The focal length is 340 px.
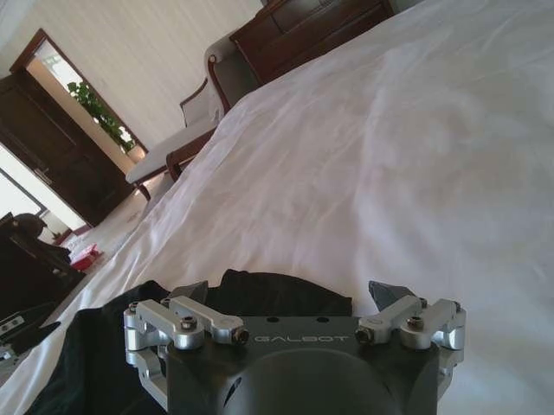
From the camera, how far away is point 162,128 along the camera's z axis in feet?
13.425

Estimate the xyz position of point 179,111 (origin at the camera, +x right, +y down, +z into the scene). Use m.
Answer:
(-1.073, -1.132, 3.870)

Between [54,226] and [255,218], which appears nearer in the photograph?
[255,218]

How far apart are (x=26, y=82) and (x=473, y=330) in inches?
214.02

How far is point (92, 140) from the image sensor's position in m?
4.719

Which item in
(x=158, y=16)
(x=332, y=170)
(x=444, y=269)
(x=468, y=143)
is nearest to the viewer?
(x=444, y=269)

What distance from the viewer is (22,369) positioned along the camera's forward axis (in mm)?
587

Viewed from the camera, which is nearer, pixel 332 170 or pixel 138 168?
pixel 332 170

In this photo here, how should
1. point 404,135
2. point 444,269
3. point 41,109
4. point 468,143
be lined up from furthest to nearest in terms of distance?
1. point 41,109
2. point 404,135
3. point 468,143
4. point 444,269

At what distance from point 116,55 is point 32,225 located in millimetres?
1969

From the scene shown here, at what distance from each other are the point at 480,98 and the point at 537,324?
0.287 m

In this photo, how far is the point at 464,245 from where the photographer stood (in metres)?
0.268

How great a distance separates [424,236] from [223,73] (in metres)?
2.758

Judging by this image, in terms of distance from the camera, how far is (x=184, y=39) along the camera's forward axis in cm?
330.6

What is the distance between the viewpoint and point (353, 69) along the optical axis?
0.810 meters

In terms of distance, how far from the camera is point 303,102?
815 mm

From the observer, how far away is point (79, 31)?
3572 millimetres

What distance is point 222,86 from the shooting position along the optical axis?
9.035 ft

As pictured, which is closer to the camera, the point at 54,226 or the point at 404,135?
the point at 404,135

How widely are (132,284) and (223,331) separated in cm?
51.4

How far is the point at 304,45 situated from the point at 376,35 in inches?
68.89

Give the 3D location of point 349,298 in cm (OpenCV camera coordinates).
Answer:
(6.7, 7.8, 29.7)

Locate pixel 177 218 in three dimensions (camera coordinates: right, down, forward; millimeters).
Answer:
(-198, 16, 703)
